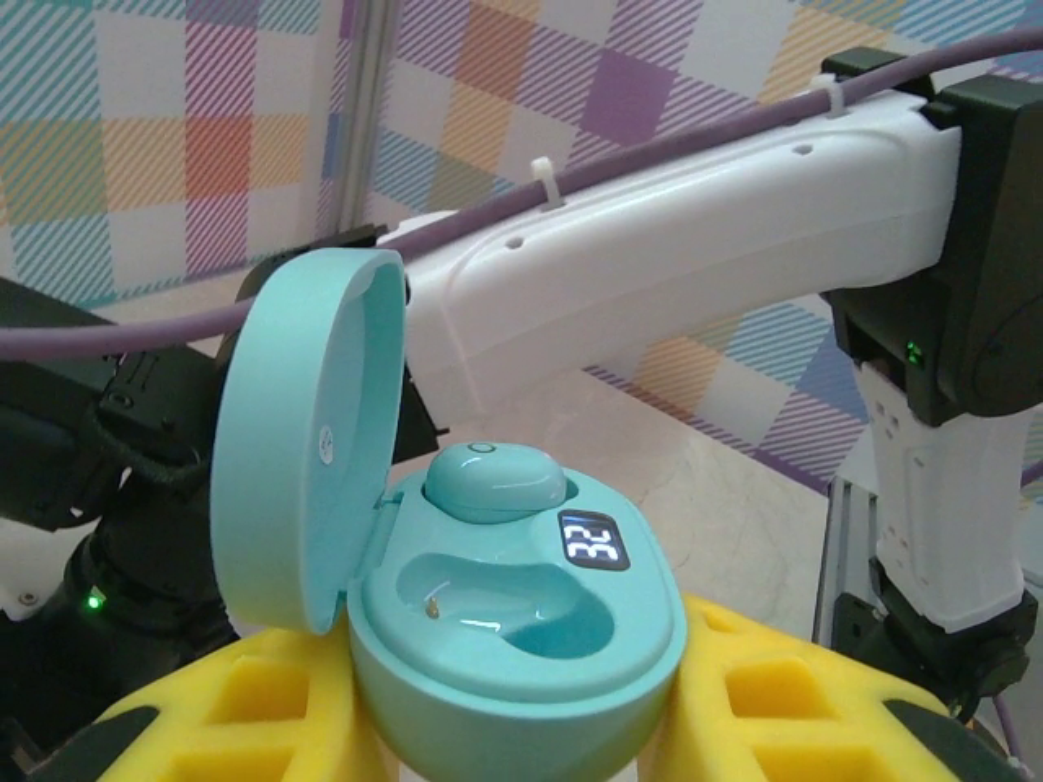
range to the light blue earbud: 8.6 centimetres.
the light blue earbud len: 2.0 centimetres.
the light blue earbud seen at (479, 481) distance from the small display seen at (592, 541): 1.7 centimetres.
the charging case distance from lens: 7.3 centimetres.
